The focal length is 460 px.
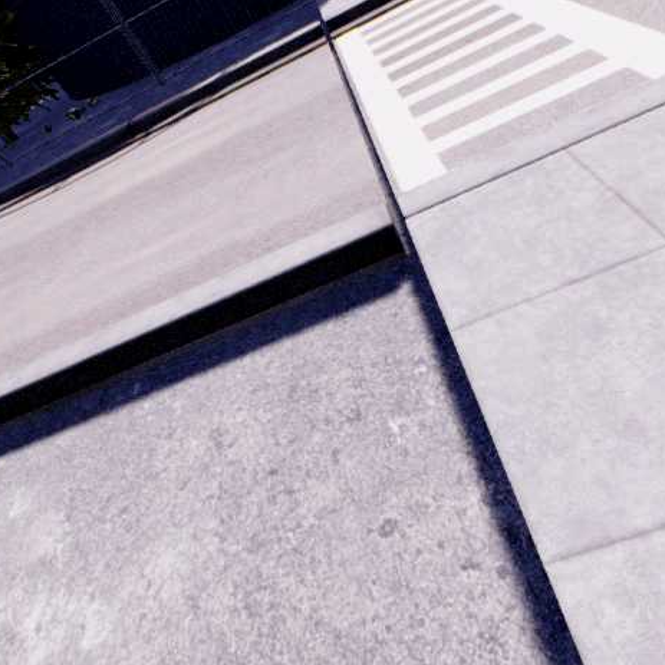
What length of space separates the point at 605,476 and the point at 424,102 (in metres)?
4.84

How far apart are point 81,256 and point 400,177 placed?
15.7ft

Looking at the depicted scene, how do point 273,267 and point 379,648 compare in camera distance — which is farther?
point 273,267

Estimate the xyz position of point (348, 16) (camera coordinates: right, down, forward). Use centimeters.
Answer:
(35, -627, 893)

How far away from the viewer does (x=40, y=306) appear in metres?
6.16

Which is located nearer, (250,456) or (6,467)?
(250,456)

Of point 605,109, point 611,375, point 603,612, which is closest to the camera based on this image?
point 603,612

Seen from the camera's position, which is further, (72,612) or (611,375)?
(72,612)

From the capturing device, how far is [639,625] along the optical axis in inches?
56.1

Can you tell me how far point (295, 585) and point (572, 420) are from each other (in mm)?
1678

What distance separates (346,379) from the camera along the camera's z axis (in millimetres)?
3313

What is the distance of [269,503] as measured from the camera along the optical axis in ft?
9.66

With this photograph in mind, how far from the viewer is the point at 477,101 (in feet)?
15.6

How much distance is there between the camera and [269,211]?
5151 millimetres

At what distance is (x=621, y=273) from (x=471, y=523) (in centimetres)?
151

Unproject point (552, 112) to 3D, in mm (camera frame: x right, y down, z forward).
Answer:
(2028, -2024, 3994)

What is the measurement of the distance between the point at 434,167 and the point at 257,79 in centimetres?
657

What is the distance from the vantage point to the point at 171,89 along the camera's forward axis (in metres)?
11.7

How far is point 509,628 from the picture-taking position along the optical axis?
1.96 metres

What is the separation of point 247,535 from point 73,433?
2377mm

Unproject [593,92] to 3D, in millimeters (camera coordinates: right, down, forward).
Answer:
(2385, -2186, 3913)

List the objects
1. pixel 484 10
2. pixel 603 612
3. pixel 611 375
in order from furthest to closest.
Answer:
pixel 484 10, pixel 611 375, pixel 603 612

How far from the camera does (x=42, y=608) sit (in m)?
3.22
